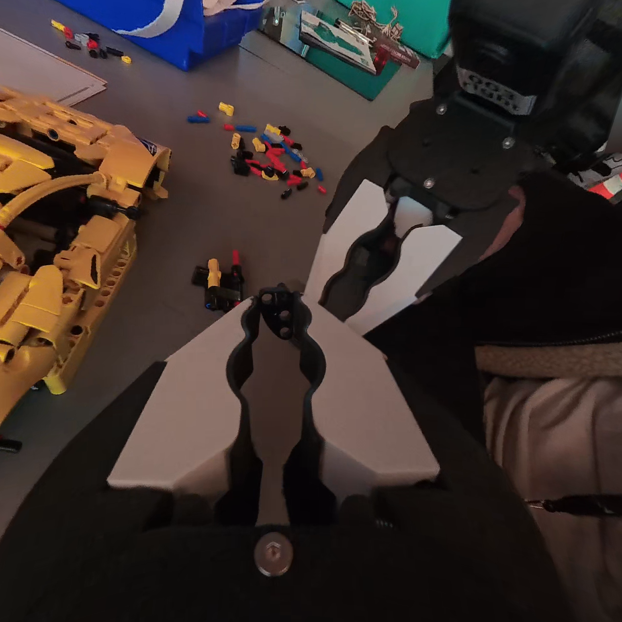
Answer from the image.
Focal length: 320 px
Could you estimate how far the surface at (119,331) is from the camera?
17.2 cm
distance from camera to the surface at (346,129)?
48.9 cm
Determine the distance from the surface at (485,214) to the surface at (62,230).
22.5 cm
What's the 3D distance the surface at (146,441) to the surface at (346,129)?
51.9 cm
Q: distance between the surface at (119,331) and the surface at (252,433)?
9.4 cm
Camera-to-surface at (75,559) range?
4.6 cm
